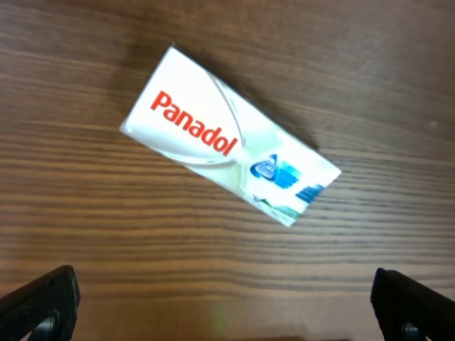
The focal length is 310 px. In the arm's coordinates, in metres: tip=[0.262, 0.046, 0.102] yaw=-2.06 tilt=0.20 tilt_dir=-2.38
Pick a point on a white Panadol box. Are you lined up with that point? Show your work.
White Panadol box: at (192, 119)
Where the gripper would land: (204, 159)
Offset right in the picture ≈ -0.005 m
Offset up in the picture ≈ 0.024 m
Picture right, in the arm's axes = (cos(yaw), sin(yaw)) = (cos(-2.06), sin(-2.06)) = (-0.470, -0.883)
Picture up, in the arm's axes = (-sin(yaw), cos(yaw)) = (0.883, -0.470)
Move = offset right × picture right + offset up × picture up = -0.005 × (-0.470, -0.883) + 0.024 × (0.883, -0.470) = (0.024, -0.007) m
New position = tip + move = (0.262, 0.046) + (0.024, -0.007) = (0.286, 0.039) m
Length of the move = √(0.024² + (-0.007)²) = 0.025 m
Lined up (within 0.02 m)? 0.025 ≥ 0.02, so no
